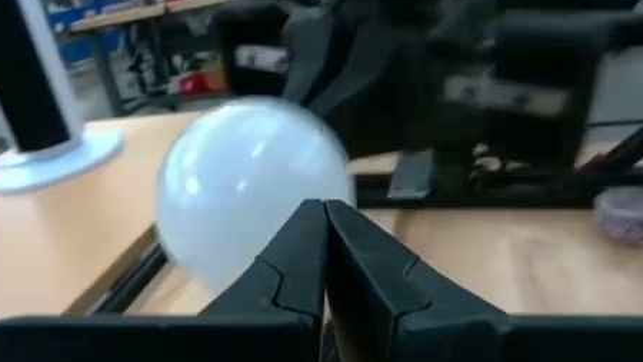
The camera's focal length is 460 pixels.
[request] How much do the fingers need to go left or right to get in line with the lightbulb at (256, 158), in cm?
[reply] 1.7 cm to the left
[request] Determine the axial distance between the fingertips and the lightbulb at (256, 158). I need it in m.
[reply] 0.020 m
